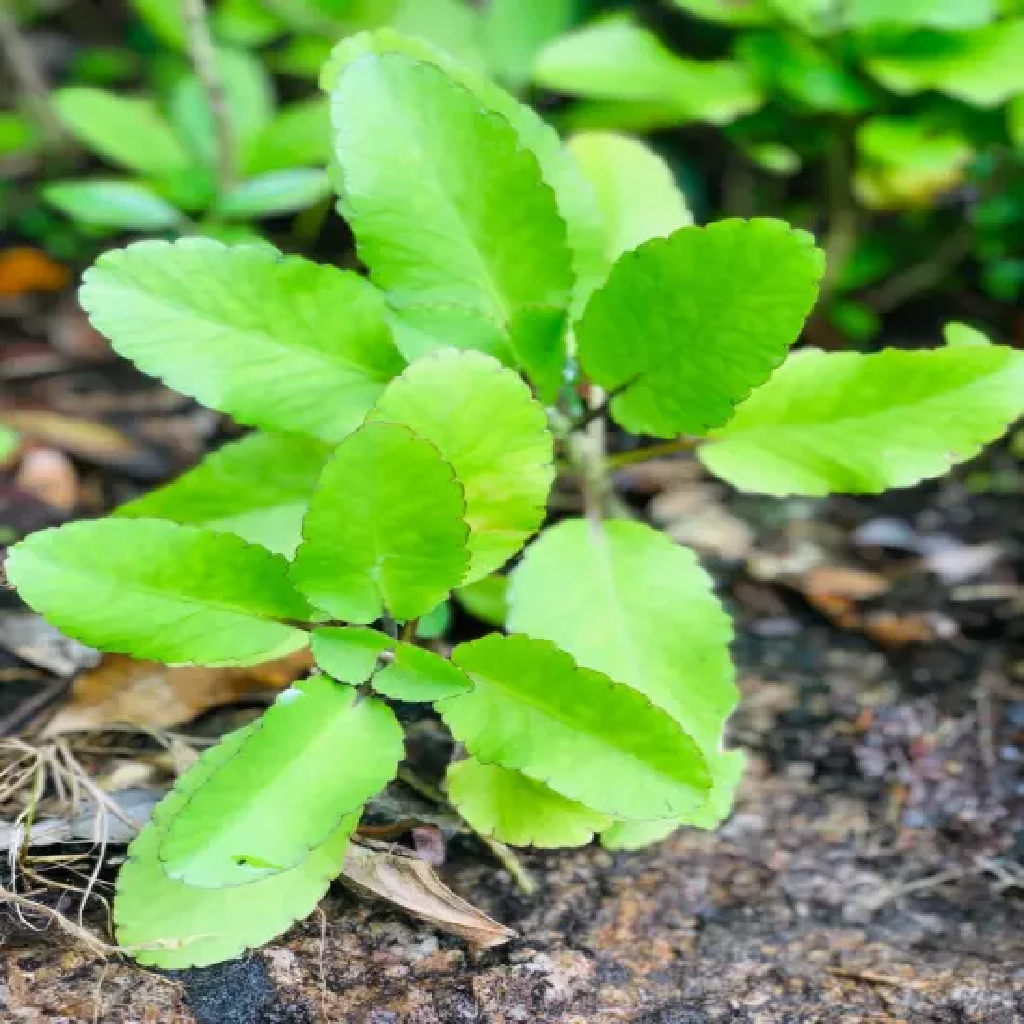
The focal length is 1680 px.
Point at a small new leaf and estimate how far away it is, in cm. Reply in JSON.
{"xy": [161, 591], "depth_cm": 42.6}
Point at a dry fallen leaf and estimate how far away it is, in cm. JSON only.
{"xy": [164, 691], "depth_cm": 49.7}
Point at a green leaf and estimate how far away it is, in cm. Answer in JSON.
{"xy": [248, 332], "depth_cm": 46.2}
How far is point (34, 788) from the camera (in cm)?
45.5
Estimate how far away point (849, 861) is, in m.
0.50
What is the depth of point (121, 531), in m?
0.42
